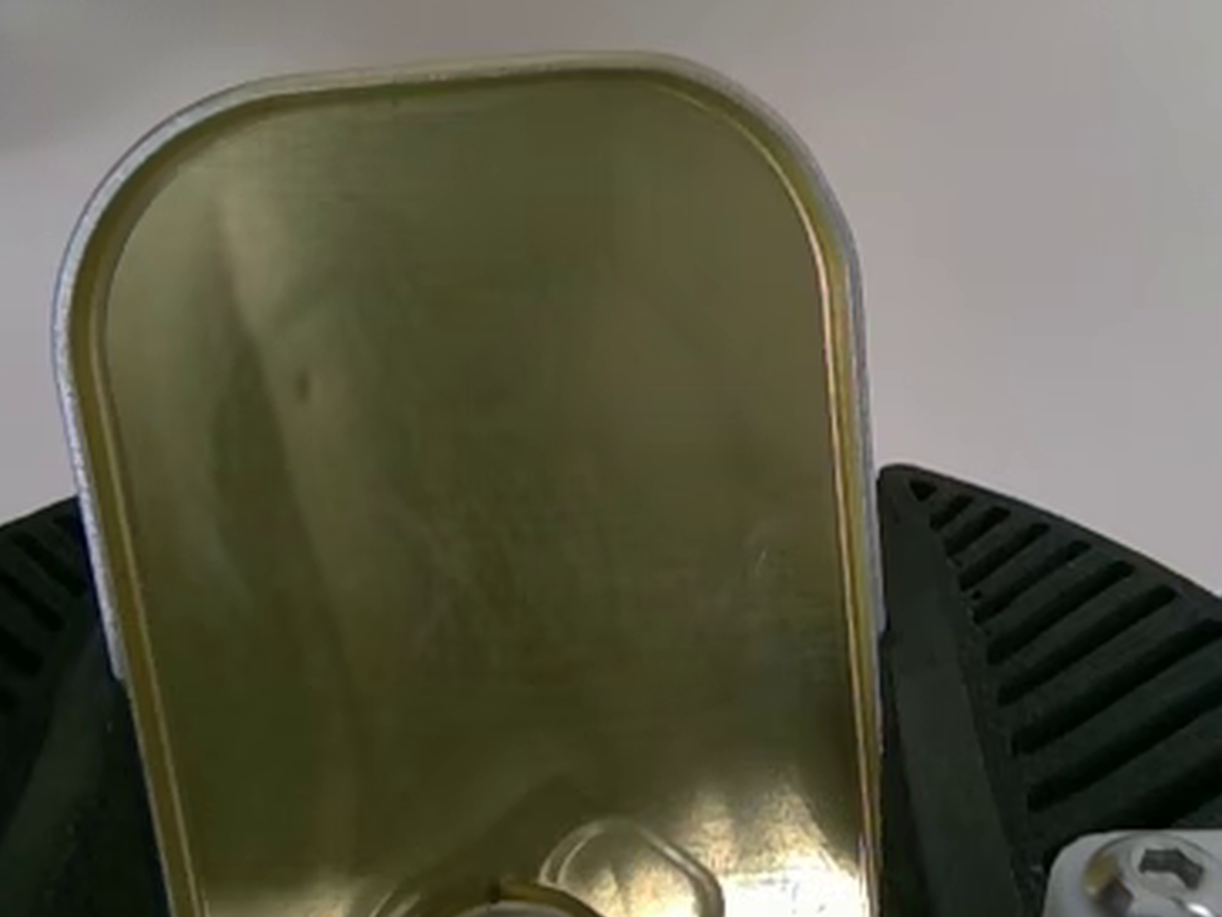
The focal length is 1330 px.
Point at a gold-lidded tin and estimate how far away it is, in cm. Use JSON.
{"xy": [458, 367], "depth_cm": 9.1}
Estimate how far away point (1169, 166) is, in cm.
25.4
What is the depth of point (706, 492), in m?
0.093
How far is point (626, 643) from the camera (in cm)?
9.3
